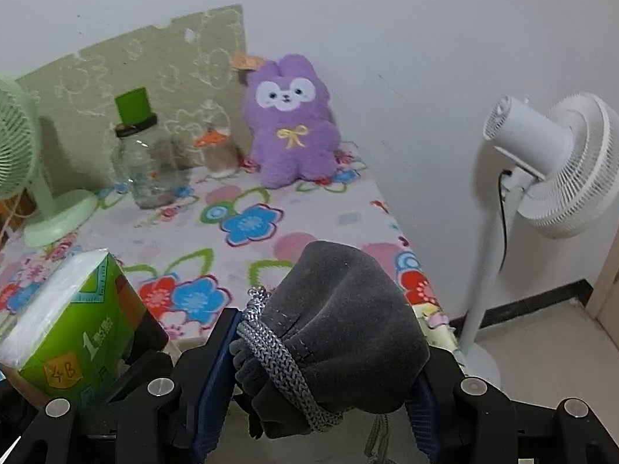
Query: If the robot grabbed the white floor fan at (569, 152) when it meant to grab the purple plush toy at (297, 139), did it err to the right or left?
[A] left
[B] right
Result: [B]
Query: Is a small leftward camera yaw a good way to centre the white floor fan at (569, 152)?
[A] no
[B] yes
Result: [A]
